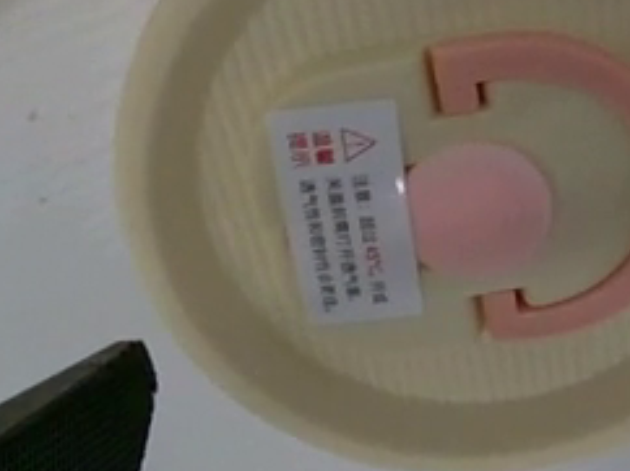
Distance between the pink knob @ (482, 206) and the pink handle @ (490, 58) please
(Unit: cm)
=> 2.4 cm
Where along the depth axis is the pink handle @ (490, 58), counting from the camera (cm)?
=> 15.3 cm
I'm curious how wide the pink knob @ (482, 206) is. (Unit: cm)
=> 2.2 cm
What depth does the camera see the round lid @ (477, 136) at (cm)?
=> 15.9 cm
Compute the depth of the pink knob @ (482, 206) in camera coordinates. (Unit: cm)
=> 16.3 cm
